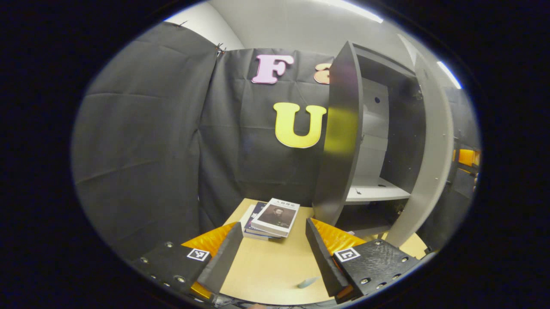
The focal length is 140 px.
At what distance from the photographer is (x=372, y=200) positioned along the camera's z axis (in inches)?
14.96

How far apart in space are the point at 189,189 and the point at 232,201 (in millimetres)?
351

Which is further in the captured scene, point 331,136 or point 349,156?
point 331,136

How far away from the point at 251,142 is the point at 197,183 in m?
0.501

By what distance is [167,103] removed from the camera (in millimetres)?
627

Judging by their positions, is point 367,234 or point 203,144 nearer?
point 367,234

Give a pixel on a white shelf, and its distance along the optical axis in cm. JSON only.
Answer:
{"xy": [374, 191], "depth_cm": 43.2}

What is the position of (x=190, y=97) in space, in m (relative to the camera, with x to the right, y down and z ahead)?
(-0.523, -0.417, 0.665)

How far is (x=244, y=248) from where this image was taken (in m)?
0.475

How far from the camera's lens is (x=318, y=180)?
728 mm

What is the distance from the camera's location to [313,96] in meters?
0.810

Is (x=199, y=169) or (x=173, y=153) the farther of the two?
(x=199, y=169)

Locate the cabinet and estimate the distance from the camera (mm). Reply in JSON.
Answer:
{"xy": [339, 141], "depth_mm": 475}

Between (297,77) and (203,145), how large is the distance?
2.799 ft

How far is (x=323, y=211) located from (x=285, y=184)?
414mm

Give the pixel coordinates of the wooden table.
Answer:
(275, 266)

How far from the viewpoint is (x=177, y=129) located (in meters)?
0.673

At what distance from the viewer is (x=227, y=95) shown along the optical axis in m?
0.817

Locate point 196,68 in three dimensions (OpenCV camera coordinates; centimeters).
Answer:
(-53.1, -68.2, 62.6)

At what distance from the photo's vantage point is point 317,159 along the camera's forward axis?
858 millimetres
